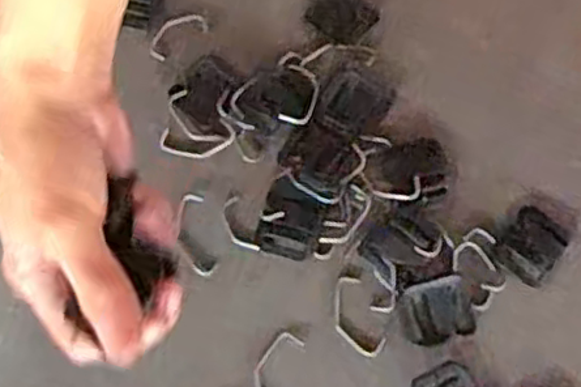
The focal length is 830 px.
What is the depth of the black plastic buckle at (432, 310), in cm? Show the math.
Endpoints: (400, 323), (470, 299)
Actual span ~ 3.5 cm
Span in the image = sqrt((470 - 400)**2 + (323 - 299)**2) = 74 px
Distance from the camera = focal length * actual span / span in the image = 830 * 3.5 / 74 = 39.3 cm
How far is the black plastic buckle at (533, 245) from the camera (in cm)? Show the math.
Endpoints: (552, 216), (507, 270)
Actual span ~ 3.4 cm
Span in the image = sqrt((552 - 507)**2 + (270 - 216)**2) = 70 px
Distance from the camera = focal length * actual span / span in the image = 830 * 3.4 / 70 = 40.3 cm
